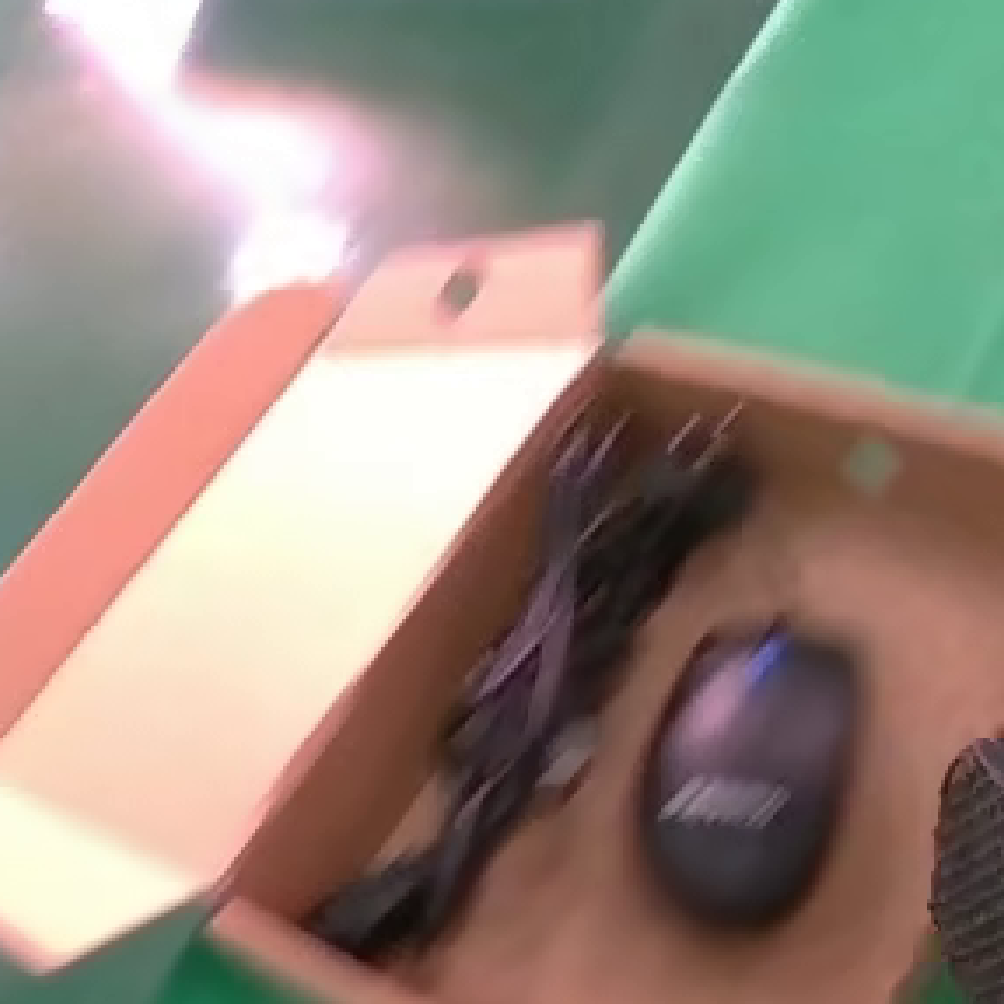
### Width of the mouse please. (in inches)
~2.2 in

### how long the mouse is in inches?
~3.5 in

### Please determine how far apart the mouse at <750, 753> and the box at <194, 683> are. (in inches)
~8.2 in

